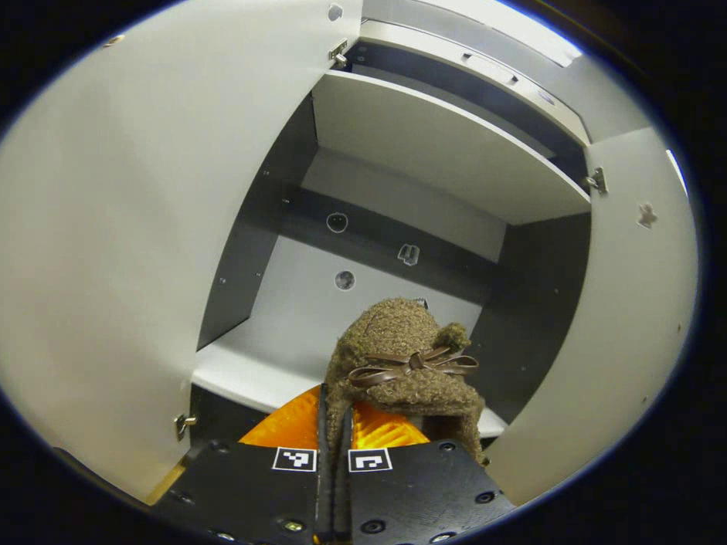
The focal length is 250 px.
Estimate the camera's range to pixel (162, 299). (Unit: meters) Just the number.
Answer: 0.141
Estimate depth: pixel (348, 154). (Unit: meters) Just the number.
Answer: 0.424
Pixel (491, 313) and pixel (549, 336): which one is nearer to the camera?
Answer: pixel (549, 336)
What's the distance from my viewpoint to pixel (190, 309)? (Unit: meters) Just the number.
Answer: 0.193
